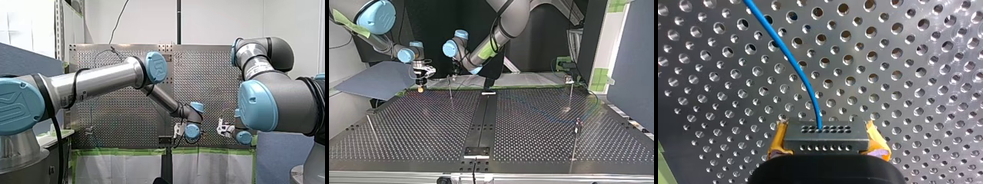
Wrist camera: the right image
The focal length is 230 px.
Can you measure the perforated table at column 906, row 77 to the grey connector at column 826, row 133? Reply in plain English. roughly 0.119 m
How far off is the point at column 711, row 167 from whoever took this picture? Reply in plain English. It's about 0.264 m away.
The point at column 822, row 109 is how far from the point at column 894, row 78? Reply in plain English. Around 0.071 m, point to point.
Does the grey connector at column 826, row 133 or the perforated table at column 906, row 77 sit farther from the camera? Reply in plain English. The perforated table is farther.
